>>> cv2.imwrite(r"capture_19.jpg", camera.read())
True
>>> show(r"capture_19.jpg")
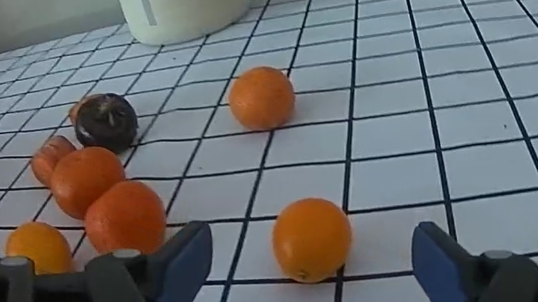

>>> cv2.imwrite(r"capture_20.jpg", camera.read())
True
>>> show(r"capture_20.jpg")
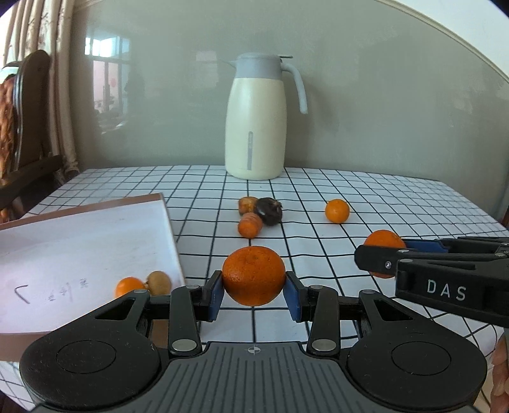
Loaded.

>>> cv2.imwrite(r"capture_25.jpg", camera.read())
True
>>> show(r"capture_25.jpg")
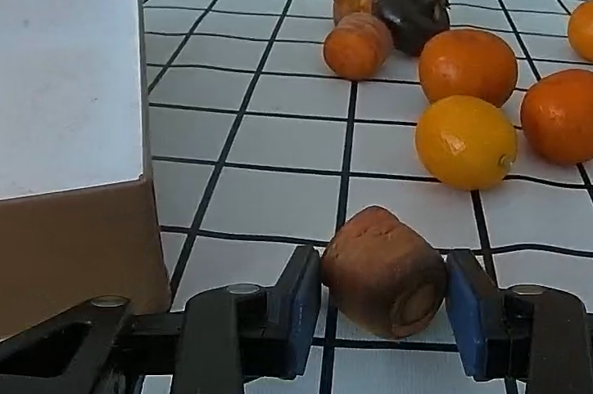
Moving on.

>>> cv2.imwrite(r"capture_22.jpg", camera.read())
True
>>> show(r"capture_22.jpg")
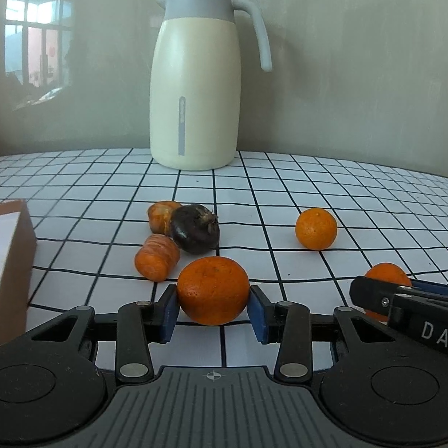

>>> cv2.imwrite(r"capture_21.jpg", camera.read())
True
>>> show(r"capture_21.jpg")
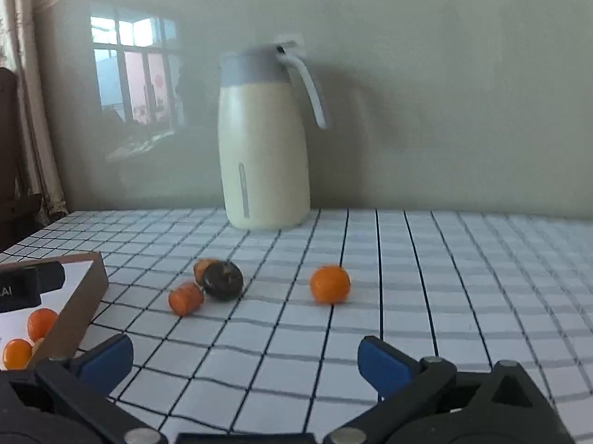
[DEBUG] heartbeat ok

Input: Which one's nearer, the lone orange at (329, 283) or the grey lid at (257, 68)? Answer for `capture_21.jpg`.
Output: the lone orange
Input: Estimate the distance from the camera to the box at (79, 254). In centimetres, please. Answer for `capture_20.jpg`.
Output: Roughly 24.3 cm from the viewpoint.
